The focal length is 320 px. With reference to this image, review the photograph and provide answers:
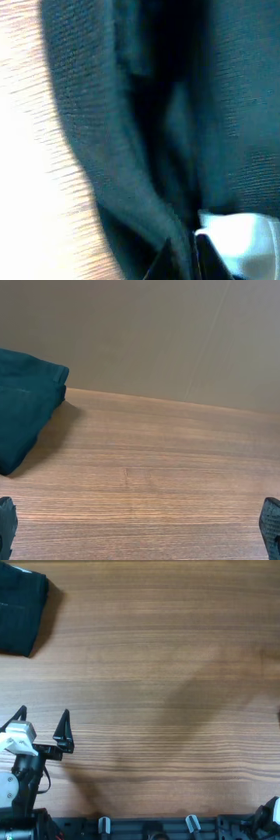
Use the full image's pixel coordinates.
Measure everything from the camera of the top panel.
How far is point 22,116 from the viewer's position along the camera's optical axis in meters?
0.175

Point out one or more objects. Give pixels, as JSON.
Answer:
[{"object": "small white tag", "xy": [248, 247]}]

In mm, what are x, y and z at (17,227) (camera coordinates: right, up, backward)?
(-64, -47, -183)

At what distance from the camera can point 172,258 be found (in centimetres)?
7.5

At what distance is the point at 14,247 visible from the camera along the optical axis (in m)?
0.185

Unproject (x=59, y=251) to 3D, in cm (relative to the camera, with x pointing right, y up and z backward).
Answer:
(-4.3, -6.2, -18.6)

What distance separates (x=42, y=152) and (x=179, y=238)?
113mm

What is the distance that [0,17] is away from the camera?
6.60 inches

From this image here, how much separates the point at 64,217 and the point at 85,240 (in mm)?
18

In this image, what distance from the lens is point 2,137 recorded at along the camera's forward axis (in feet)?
0.578

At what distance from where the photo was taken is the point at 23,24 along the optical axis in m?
0.168

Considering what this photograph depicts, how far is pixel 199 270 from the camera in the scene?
0.068 meters

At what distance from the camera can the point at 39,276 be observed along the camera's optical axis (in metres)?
0.188
